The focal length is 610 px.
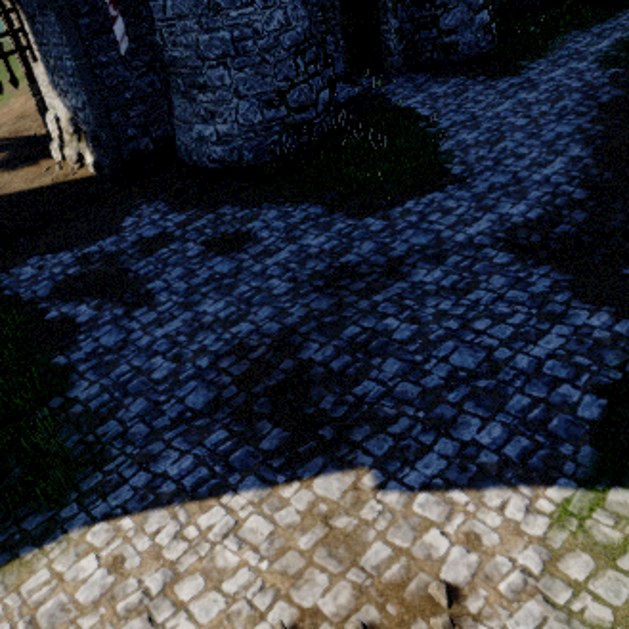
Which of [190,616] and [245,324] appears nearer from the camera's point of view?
[190,616]

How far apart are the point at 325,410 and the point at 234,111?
10080 millimetres

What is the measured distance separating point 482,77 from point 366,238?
9.29m

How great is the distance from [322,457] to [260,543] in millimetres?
1347

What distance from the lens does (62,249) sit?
14157 millimetres

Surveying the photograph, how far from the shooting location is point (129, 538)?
7.06 m

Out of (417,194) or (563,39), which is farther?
(563,39)

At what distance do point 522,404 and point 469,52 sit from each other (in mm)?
16339

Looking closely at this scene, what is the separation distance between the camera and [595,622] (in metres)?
5.82

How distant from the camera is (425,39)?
20368 mm

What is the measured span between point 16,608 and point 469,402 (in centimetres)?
594

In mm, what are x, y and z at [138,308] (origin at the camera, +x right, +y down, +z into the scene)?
(-3461, -114, 11589)

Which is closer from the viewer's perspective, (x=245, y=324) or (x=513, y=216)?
(x=245, y=324)

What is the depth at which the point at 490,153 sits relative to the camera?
576 inches

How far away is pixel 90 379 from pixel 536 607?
24.1 ft

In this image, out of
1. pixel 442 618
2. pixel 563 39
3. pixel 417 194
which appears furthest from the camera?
pixel 563 39

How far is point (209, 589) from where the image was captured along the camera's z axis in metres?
6.44

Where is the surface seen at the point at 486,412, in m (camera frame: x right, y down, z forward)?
(2.11, 1.22, 7.95)

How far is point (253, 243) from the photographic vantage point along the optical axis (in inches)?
511

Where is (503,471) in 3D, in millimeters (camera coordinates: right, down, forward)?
(2105, 1782, 7213)

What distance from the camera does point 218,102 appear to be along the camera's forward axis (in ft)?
51.6

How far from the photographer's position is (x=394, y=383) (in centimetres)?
863

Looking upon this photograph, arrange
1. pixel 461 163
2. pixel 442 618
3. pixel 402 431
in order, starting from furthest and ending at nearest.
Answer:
pixel 461 163 → pixel 402 431 → pixel 442 618
